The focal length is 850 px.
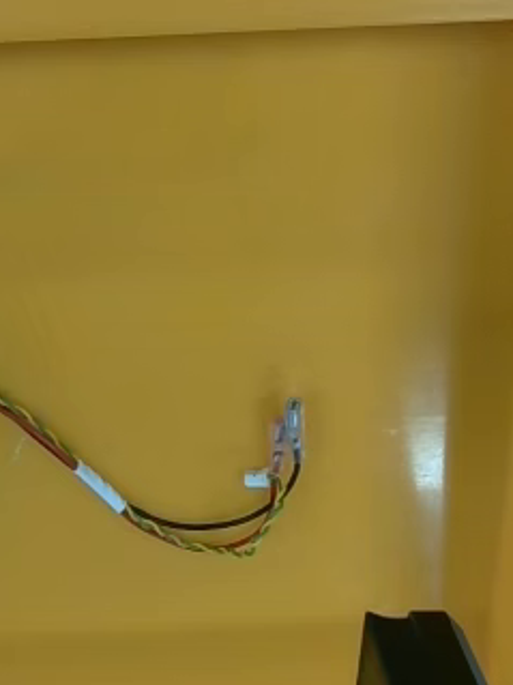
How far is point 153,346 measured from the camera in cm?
27.3

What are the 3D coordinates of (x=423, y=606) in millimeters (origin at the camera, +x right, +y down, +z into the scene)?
(62, 97, 340)

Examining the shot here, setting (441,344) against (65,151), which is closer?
(65,151)

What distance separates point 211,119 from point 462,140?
0.075m

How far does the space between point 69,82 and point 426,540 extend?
20.5 cm

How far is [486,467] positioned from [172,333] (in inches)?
4.78

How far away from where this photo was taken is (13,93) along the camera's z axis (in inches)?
8.97

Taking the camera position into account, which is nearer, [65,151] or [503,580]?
[65,151]

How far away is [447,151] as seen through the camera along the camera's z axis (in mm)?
252

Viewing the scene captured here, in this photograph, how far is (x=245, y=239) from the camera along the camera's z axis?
0.846ft

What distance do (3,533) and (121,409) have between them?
67 mm

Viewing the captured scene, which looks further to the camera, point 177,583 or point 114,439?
point 177,583

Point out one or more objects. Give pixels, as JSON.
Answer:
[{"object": "cable", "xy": [104, 488]}]

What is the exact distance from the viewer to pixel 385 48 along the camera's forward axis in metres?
0.234

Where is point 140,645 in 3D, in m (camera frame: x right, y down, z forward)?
(-0.045, 0.113, 0.335)

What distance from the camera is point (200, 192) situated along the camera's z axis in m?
0.249

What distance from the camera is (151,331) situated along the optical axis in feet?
0.884

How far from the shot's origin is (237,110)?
0.238 metres
